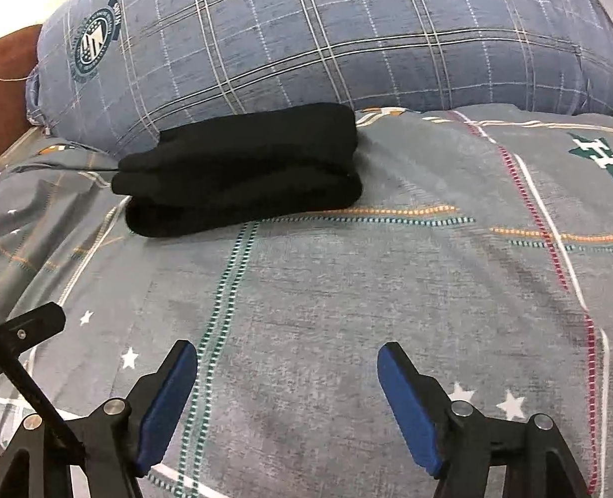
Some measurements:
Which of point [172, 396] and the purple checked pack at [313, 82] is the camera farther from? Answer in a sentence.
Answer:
I'd need a view that shows the purple checked pack, and this one doesn't.
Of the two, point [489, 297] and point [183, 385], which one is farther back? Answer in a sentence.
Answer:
Point [489, 297] is more distant.
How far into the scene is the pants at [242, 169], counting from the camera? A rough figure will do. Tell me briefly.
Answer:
Depth: 22 cm.
